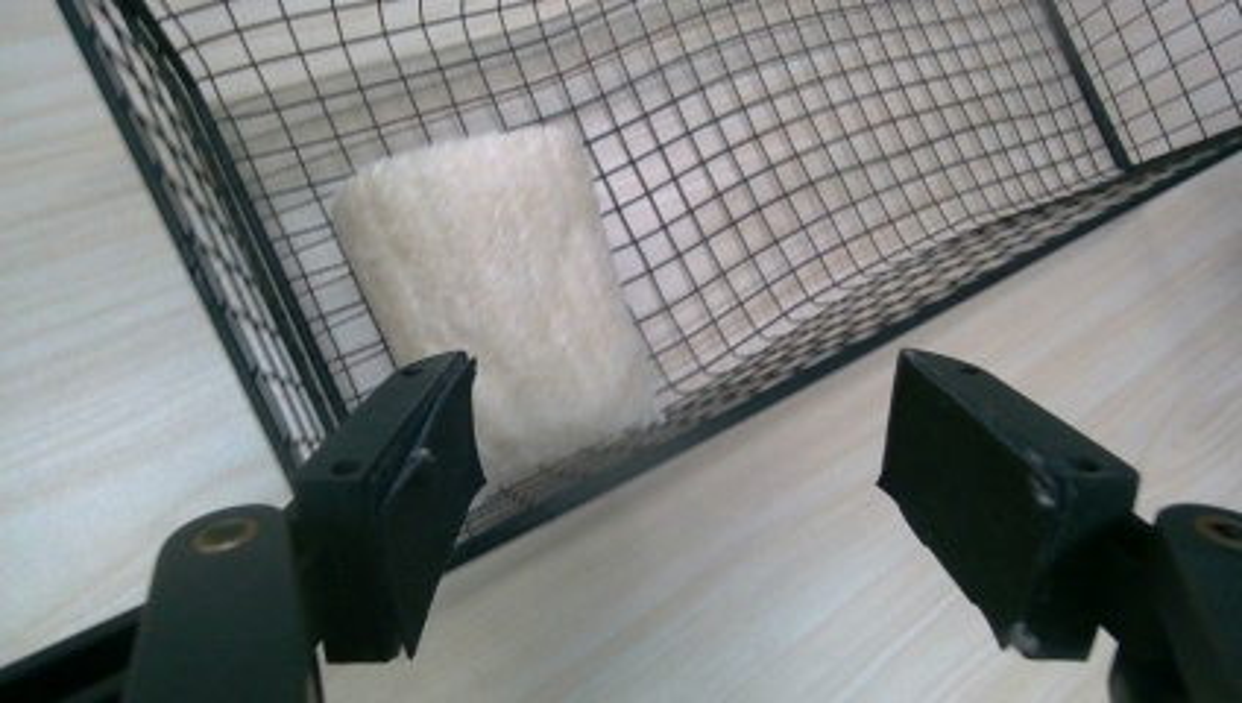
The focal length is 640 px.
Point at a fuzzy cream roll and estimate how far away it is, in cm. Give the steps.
Position in the image: (467, 215)
Edges: (440, 145), (574, 451)
Span in pixels = √((574 − 440)² + (451 − 145)²) = 334 px
Real span ≈ 7.4 cm
Depth = focal length × real span / span in pixels = 640 × 7.4 / 334 = 14.2 cm
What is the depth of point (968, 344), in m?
0.260
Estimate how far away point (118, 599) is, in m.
0.163
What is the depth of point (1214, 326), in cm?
30.7
